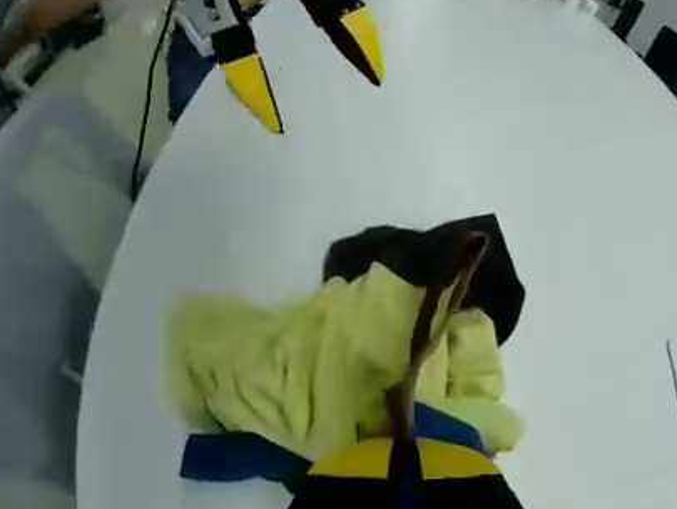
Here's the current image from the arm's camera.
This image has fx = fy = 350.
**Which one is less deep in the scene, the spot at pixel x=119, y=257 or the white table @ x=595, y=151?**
the spot at pixel x=119, y=257

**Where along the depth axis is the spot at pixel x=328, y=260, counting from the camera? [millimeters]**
~286 mm

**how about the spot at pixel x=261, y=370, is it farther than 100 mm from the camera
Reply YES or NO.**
YES

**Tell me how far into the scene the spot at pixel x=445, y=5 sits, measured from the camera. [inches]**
~26.6 in

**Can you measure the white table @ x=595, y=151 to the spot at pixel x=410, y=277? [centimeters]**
~39.1 cm

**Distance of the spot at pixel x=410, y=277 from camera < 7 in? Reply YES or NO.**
NO

